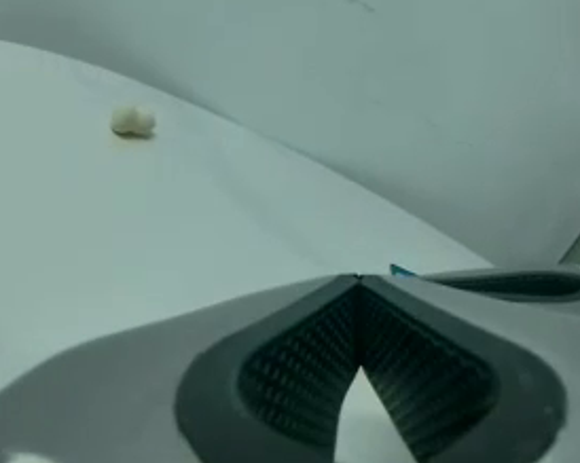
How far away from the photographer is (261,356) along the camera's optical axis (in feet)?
0.264

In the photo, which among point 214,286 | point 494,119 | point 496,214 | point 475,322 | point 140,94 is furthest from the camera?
point 496,214

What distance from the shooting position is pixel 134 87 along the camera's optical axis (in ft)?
1.624

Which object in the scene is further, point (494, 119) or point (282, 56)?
point (494, 119)

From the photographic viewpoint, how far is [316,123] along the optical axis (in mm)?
585

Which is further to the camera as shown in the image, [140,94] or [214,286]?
[140,94]

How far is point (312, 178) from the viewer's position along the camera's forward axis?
55.5 centimetres

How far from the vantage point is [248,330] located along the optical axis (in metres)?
0.089

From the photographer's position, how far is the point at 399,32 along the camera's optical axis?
47.6 centimetres

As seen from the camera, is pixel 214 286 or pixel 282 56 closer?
pixel 214 286

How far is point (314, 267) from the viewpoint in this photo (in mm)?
375

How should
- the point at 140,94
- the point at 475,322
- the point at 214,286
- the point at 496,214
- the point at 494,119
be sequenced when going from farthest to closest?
the point at 496,214 > the point at 494,119 > the point at 140,94 > the point at 214,286 > the point at 475,322

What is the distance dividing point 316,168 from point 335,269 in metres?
0.269

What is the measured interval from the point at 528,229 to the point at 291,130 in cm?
69.8

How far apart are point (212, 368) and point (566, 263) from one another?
3.712 feet

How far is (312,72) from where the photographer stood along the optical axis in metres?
0.527

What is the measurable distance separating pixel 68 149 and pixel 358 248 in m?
0.370

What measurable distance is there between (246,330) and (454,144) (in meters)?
0.660

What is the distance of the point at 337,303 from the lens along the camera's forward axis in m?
0.110

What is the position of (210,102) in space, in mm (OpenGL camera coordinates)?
(-155, 231, -565)

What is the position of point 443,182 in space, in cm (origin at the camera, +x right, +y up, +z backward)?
(33.9, 9.4, -66.0)

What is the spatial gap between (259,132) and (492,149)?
51.4 cm

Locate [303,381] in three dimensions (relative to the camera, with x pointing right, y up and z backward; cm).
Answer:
(0.3, -4.5, -9.9)
